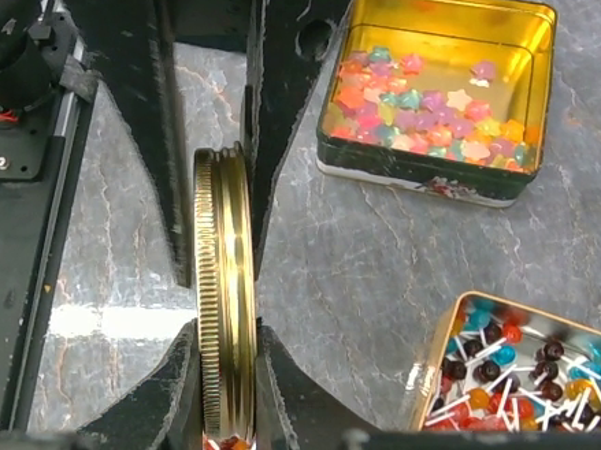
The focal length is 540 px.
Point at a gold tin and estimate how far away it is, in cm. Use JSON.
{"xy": [452, 28], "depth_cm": 48.2}
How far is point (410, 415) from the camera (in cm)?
39.0
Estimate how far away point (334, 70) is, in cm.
47.3
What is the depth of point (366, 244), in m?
0.441
